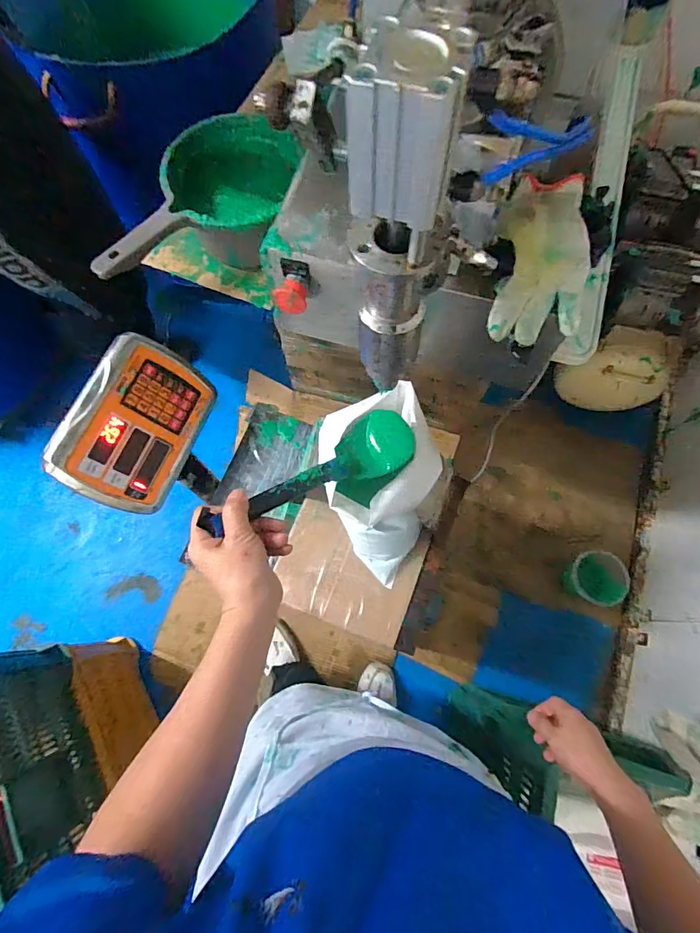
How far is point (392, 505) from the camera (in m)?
0.574
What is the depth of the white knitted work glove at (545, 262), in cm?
43.9
